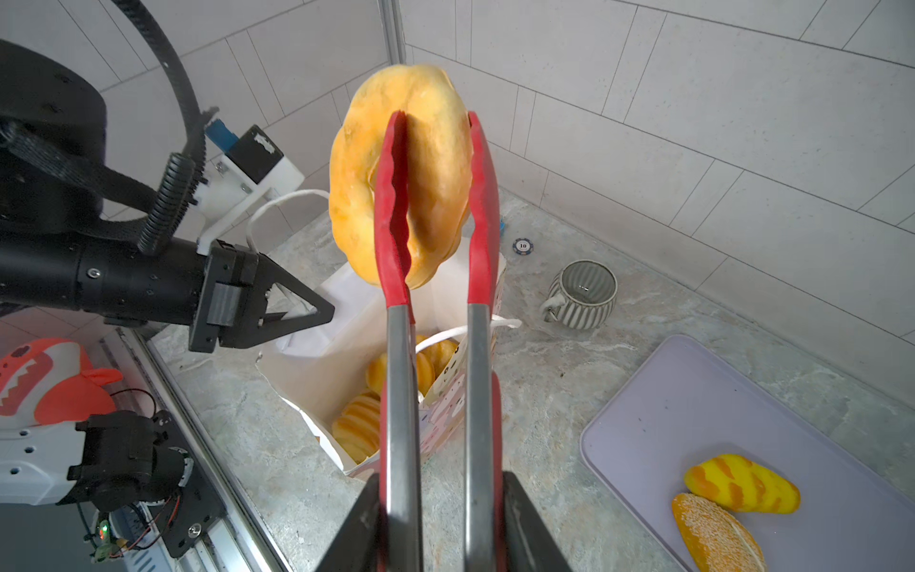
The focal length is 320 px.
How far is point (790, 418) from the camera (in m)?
0.451
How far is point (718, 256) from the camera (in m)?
0.527
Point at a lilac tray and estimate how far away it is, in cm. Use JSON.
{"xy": [694, 396], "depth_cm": 47.7}
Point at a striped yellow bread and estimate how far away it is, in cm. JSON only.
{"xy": [742, 483], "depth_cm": 38.7}
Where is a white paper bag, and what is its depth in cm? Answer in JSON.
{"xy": [317, 366], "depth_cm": 32.0}
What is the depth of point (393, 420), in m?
0.080
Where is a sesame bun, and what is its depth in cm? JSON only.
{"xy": [713, 532], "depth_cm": 35.7}
